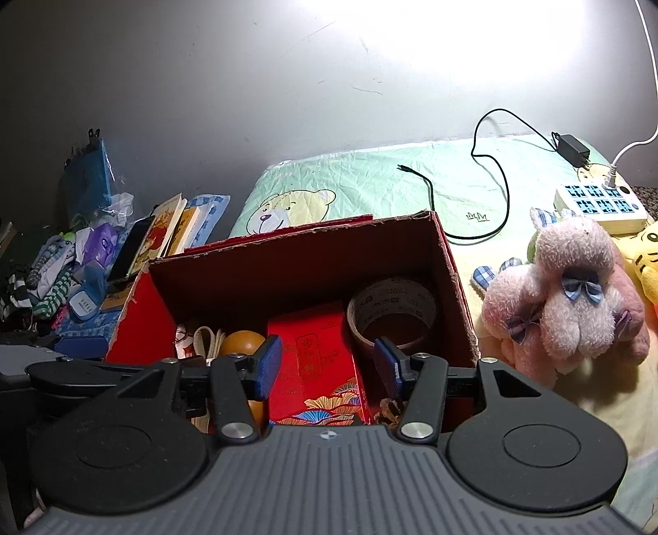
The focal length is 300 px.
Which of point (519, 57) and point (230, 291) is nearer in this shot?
point (230, 291)

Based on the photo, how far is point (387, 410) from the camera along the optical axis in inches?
8.69

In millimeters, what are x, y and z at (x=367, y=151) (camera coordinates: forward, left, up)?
(598, -78, 235)

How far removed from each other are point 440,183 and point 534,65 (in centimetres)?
35.0

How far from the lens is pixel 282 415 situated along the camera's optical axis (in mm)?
229

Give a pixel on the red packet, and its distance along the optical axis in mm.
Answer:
(318,362), 257 mm

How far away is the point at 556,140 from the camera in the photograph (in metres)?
0.476

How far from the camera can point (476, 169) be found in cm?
47.6

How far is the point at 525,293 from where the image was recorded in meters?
0.217

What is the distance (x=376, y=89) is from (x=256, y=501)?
2.022 feet

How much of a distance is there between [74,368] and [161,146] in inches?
27.41

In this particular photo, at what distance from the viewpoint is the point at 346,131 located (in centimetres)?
59.0

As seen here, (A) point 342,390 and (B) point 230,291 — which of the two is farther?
(B) point 230,291

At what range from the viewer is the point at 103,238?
60.9 centimetres

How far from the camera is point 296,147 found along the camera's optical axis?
62.7 centimetres

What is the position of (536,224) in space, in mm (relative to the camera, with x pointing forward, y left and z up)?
(258, -208, 41)

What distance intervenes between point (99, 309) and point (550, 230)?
0.701 metres

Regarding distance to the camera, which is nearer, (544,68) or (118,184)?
(544,68)
